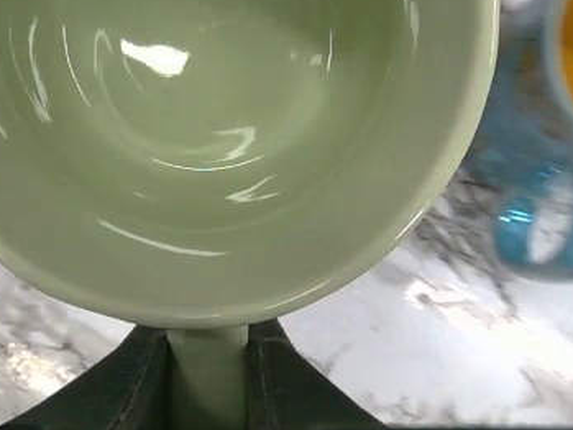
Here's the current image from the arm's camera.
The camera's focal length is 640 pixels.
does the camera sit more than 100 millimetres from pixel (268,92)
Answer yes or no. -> Yes
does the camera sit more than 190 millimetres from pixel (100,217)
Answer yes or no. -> No
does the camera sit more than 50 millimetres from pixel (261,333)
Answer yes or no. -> Yes
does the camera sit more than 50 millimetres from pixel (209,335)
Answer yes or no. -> Yes
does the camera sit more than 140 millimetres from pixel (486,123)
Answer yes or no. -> Yes
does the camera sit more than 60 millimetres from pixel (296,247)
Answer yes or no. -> Yes
